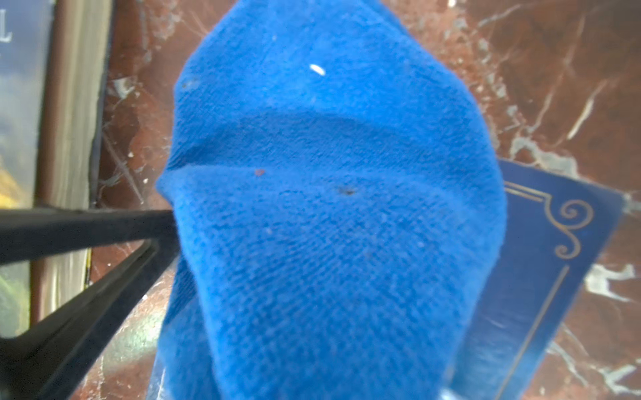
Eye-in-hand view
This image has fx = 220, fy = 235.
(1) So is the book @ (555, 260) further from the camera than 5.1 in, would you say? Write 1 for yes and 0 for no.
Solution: 0
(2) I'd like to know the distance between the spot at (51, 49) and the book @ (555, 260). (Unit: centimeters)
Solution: 22.8 cm
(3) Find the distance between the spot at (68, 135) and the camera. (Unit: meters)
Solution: 0.115 m
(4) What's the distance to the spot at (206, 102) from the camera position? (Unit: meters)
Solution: 0.093 m
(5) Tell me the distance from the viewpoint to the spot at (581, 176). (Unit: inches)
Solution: 3.2 in
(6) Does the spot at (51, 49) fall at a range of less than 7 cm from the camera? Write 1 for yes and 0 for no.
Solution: 0
